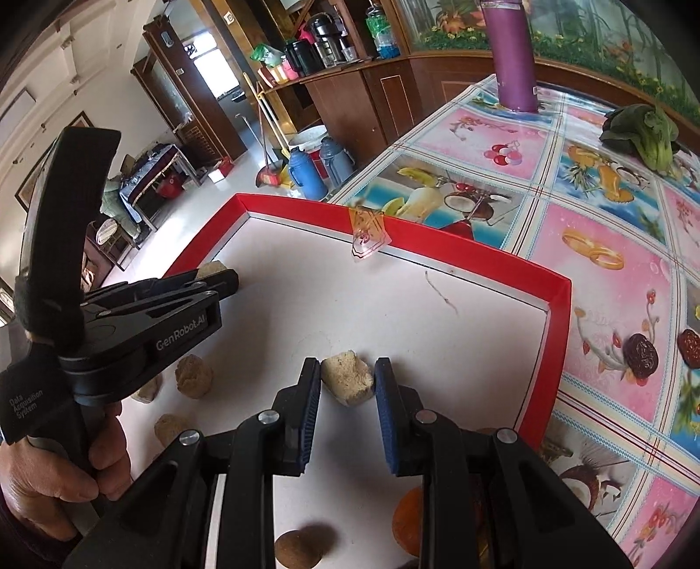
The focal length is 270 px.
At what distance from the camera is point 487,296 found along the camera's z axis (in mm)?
135

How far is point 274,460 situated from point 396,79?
143.5 cm

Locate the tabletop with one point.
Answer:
(612, 280)

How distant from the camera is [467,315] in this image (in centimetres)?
13.3

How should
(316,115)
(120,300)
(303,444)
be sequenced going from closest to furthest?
(303,444) < (120,300) < (316,115)

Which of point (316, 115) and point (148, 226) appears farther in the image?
point (148, 226)

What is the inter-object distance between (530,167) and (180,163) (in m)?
3.77

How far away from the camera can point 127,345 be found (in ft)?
0.21

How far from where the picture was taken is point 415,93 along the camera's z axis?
1.02 metres

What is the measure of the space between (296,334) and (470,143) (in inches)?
9.97

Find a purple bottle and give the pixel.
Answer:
(512, 57)

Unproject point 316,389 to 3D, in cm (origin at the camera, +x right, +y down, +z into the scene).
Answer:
(-1.2, 3.8, 10.5)

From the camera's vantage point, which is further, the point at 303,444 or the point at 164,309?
the point at 164,309

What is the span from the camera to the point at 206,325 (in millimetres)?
104

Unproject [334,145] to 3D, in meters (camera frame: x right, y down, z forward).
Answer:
(-0.070, -0.844, 1.352)

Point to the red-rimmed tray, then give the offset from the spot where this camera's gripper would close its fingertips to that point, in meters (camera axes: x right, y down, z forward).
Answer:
(555, 315), offset (0.102, -0.027, -0.026)

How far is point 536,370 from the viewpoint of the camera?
0.10m

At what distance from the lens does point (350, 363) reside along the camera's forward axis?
0.12 meters

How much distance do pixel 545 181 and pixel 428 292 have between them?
0.16 metres

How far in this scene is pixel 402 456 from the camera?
0.06 m

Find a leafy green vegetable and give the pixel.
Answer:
(643, 131)
